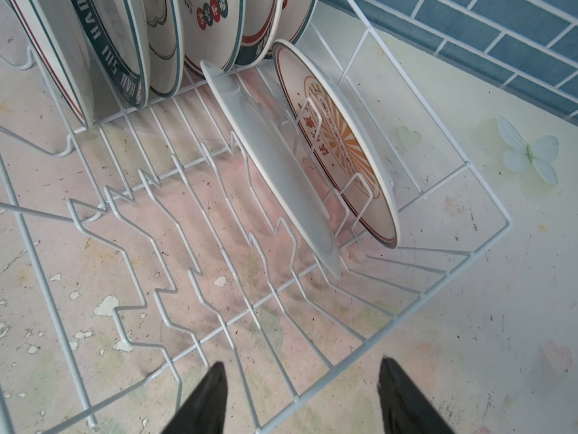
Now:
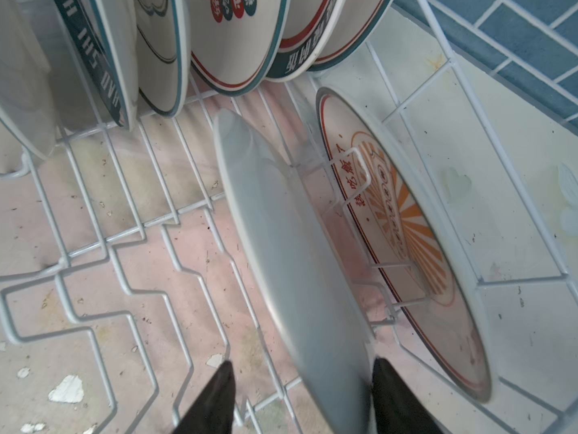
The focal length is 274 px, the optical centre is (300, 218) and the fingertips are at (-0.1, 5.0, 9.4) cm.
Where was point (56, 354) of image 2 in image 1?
[98, 281]
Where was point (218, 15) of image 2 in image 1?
[203, 24]
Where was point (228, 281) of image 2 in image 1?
[226, 222]
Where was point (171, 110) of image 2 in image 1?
[172, 90]
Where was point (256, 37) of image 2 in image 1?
[229, 28]
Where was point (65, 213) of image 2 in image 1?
[99, 178]
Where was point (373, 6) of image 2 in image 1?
[308, 2]
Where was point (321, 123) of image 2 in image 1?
[283, 86]
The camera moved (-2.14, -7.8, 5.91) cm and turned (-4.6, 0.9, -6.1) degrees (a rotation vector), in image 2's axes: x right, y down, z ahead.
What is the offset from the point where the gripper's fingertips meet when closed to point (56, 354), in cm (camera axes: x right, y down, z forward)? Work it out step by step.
Match in image 1: (98, 281)
Lens distortion: small
Without the rotation = (98, 281) rotated by (4.6, -0.9, 6.1) degrees = (89, 237)
Disparity in y = 237 − 354 = -117 px
Pixels from centre = 237 − 218 = 19 px
Depth = (focal length × move down − pixels from centre × move ahead) ÷ disparity = (274 × (-7.8) − 19 × 5.91) ÷ (-117) = (-2137.2 − 112.29) ÷ (-117) = -2249.49 ÷ (-117) = 19.2 cm
Right of the camera ≈ -17.2 cm
Down from the camera ≈ 8.9 cm
From the fingertips = (right, down, depth) − fingertips = (-17.2, 8.9, 19.2) − (-0.1, 5.0, 9.4) = (-17.1, 3.9, 9.8) cm
Between the fingers? no
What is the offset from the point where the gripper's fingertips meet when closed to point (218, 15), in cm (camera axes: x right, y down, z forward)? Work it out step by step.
Match in image 1: (203, 24)
Lens distortion: small, but non-square pixels can throw off triangulation
Depth by eye ≈ 19.6 cm
Right of the camera ≈ -5.9 cm
Down from the camera ≈ -13.6 cm
From the fingertips = (right, down, depth) − fingertips = (-5.9, -13.6, 19.6) − (-0.1, 5.0, 9.4) = (-5.8, -18.6, 10.2) cm
Between the fingers? no
